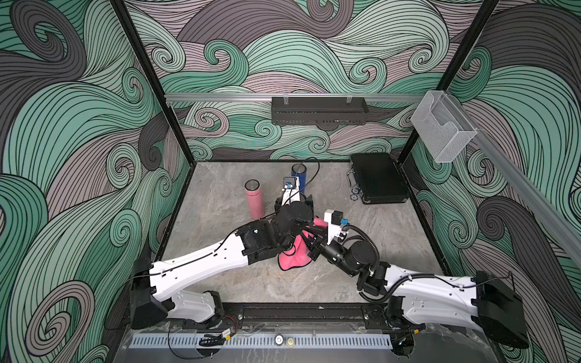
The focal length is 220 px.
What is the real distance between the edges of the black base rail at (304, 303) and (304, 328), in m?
0.07
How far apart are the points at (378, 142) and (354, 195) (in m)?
0.34
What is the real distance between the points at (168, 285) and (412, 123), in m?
1.08
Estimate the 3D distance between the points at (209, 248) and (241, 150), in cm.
84.9
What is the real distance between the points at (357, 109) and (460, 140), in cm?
39.8
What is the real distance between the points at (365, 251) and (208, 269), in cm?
36.4
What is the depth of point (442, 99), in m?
0.90
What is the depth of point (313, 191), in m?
1.11
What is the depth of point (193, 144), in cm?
120.1
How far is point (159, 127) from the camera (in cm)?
97.1
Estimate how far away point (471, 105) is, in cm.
80.9
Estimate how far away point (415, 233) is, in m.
0.96
